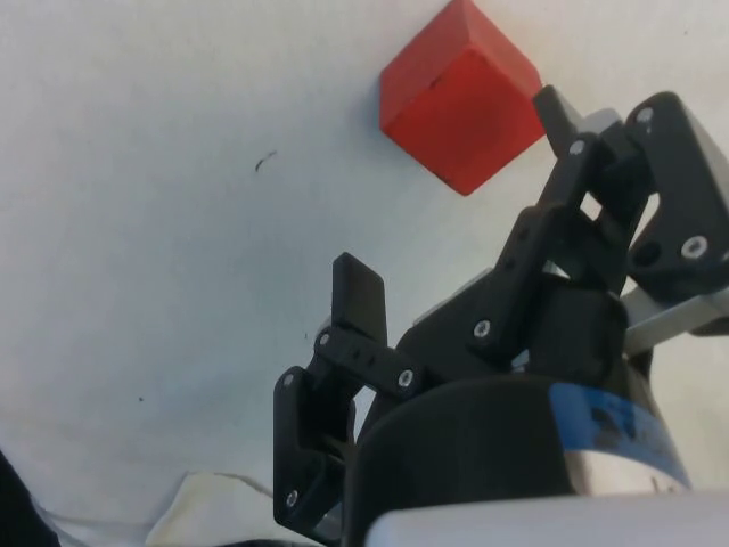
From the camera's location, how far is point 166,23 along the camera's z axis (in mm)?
301

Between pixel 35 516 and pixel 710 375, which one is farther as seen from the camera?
pixel 35 516

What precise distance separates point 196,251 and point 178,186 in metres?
0.043

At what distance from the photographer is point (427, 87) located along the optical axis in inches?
10.31

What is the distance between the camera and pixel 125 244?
0.385m

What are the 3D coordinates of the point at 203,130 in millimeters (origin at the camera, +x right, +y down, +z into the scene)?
(-79, -75, 335)

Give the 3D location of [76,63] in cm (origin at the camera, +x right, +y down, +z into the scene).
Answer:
(-13.0, -10.0, 31.4)

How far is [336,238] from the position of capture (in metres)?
0.377

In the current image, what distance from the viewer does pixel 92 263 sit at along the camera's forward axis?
39.5cm

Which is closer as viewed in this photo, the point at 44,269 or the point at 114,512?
the point at 44,269

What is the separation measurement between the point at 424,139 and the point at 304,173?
92 mm

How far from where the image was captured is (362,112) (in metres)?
0.326

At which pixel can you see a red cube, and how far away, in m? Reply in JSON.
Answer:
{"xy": [460, 96], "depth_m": 0.262}

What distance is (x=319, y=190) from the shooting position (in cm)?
35.6

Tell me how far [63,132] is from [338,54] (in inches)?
5.56

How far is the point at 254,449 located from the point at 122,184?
9.22 inches

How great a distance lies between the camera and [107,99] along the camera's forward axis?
12.84 inches

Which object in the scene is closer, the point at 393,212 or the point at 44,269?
the point at 393,212
